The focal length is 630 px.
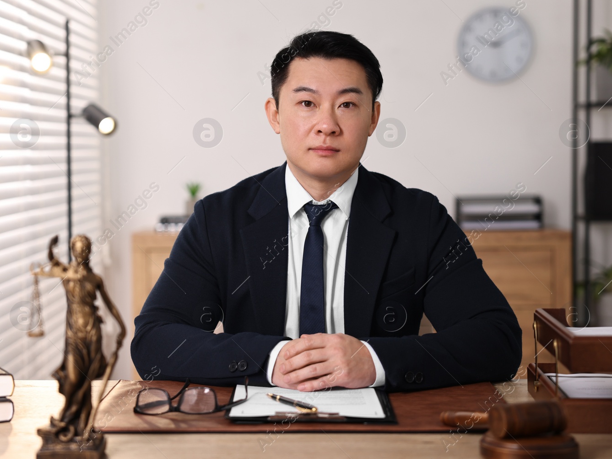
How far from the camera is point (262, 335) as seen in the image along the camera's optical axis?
1.35m

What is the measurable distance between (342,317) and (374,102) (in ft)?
2.12

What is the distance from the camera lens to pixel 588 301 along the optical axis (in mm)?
3692

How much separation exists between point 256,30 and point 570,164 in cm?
210

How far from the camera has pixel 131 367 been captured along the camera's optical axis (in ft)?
12.2

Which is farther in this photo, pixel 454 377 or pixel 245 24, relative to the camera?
pixel 245 24

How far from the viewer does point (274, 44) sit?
3.84m

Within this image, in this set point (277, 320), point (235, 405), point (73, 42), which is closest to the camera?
point (235, 405)

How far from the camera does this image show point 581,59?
380 centimetres

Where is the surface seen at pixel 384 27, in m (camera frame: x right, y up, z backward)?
(0.47, 1.23, -3.80)

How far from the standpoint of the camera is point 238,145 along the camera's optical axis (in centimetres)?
388

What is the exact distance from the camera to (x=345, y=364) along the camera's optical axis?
4.07 feet

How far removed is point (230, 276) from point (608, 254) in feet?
9.88

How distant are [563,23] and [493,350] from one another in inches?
121

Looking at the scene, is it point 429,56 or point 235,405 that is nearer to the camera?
point 235,405

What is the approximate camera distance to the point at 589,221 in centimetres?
378

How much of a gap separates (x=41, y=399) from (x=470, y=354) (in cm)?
87

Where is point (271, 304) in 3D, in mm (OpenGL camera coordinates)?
(-94, -203, -1700)

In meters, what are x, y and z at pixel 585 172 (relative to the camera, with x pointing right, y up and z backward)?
(1.65, 0.34, -3.72)

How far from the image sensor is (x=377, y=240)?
1.75 meters

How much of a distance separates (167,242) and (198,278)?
1.81 metres

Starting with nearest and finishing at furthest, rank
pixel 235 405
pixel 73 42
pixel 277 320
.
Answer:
1. pixel 235 405
2. pixel 277 320
3. pixel 73 42

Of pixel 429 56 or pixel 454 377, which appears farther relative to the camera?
pixel 429 56
